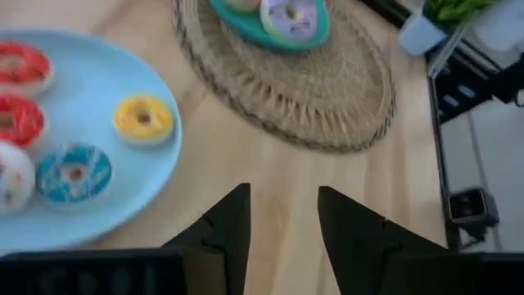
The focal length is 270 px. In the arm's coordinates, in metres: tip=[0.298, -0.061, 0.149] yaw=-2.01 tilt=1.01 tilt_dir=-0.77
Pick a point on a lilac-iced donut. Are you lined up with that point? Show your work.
Lilac-iced donut: pixel (288, 15)
Going straight down, the gripper lands at: (193, 263)
Error right in the picture ≈ 0.067 m
Error up in the picture ≈ 0.316 m
Picture right, in the arm's axes = (cos(yaw), sin(yaw)) = (cos(-2.01), sin(-2.01)) = (-0.425, -0.905)
Picture up, in the arm's axes = (-sin(yaw), cos(yaw)) = (0.905, -0.425)
Move = error right × picture right + error up × picture up = 0.067 × (-0.425, -0.905) + 0.316 × (0.905, -0.425) = (0.258, -0.195) m
New position = tip + move = (0.298, -0.061) + (0.258, -0.195) = (0.556, -0.256) m
Length of the move = √(0.258² + (-0.195)²) = 0.323 m
Lined up (within 0.02 m)? 0.323 ≥ 0.02, so no
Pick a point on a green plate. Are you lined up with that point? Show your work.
Green plate: pixel (273, 43)
Going straight down, the gripper lands at: (193, 263)
Error right in the picture ≈ 0.057 m
Error up in the picture ≈ 0.283 m
Picture right, in the arm's axes = (cos(yaw), sin(yaw)) = (cos(-2.01), sin(-2.01)) = (-0.425, -0.905)
Picture up, in the arm's axes = (-sin(yaw), cos(yaw)) = (0.905, -0.425)
Move = error right × picture right + error up × picture up = 0.057 × (-0.425, -0.905) + 0.283 × (0.905, -0.425) = (0.232, -0.172) m
New position = tip + move = (0.298, -0.061) + (0.232, -0.172) = (0.530, -0.233) m
Length of the move = √(0.232² + (-0.172)²) = 0.289 m
Lined up (within 0.02 m)? 0.289 ≥ 0.02, so no
